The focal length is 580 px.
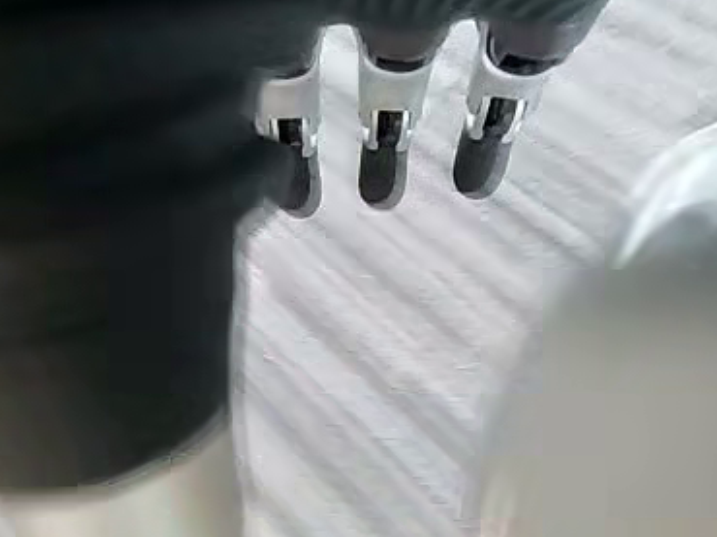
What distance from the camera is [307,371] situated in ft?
1.844

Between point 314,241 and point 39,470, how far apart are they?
532mm

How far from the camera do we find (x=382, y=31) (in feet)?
0.286

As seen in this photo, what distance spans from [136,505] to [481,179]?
0.669 feet

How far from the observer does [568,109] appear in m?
0.532

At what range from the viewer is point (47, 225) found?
2.03 inches

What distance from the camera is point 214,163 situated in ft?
0.198

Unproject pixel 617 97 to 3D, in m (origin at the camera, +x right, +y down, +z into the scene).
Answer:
(0.227, -0.149, 0.521)

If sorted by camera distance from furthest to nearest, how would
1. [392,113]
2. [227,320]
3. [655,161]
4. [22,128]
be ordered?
[655,161], [392,113], [227,320], [22,128]

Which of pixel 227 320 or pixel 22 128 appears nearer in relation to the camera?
pixel 22 128

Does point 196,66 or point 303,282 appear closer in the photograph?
point 196,66

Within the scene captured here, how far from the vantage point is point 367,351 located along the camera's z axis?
0.548 metres

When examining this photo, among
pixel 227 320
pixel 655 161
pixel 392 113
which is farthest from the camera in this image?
pixel 655 161

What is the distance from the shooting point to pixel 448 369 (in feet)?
1.715

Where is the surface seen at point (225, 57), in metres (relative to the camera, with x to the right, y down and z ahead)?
(-0.013, -0.021, 0.058)

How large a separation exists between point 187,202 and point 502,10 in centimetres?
5.5

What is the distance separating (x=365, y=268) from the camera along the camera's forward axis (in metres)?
0.565

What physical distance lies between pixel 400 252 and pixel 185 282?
501mm

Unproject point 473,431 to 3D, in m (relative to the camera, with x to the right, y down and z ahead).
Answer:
(0.098, 0.140, 0.505)

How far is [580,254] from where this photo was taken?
50.7 centimetres

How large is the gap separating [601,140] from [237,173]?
517 millimetres

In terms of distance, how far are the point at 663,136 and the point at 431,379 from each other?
287 mm
